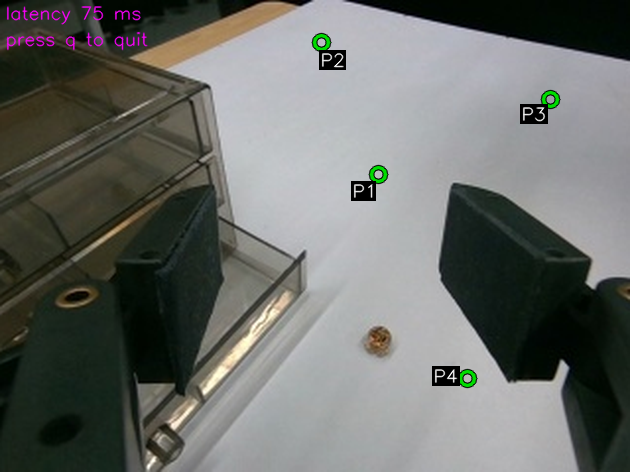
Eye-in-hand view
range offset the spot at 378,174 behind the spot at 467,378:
4 inches
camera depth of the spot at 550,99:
15 inches
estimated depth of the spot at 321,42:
19 inches
